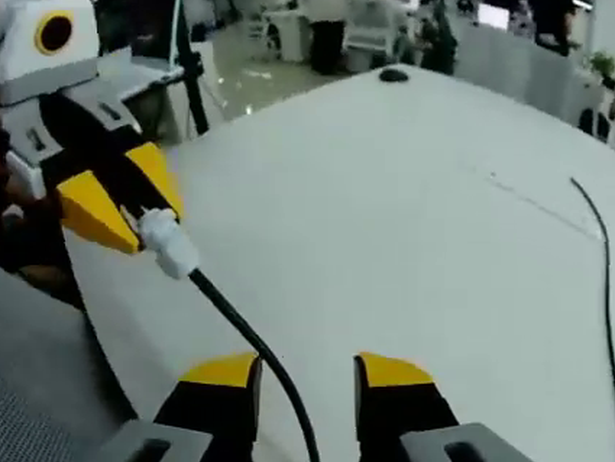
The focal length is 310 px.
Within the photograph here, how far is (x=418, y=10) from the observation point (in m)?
2.721

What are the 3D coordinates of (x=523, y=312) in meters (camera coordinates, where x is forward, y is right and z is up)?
(0.279, 0.246, -0.097)

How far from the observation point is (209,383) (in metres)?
0.082

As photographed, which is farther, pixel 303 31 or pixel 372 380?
pixel 303 31

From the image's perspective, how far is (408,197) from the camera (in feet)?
1.408

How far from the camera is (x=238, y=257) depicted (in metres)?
0.354

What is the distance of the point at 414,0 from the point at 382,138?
3430 millimetres

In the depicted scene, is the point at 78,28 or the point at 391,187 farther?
the point at 391,187

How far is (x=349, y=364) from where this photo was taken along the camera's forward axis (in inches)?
10.18

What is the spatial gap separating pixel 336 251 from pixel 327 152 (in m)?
0.232

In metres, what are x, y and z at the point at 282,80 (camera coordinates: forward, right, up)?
(3.278, -0.280, 1.761)

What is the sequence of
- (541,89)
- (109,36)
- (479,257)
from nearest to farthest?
(479,257), (541,89), (109,36)

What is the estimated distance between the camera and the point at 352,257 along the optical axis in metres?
0.351

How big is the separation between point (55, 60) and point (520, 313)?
466 mm

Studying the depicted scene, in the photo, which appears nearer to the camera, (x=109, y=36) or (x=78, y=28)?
(x=78, y=28)

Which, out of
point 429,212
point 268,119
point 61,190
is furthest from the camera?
point 268,119

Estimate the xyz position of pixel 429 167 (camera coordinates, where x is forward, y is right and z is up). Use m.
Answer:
(0.487, 0.209, 0.106)

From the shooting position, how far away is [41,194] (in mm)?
110

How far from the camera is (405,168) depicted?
0.484 m

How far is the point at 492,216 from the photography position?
394mm

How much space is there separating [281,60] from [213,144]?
4.074m

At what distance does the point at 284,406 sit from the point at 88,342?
22.5 cm

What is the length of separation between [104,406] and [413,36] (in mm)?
3781
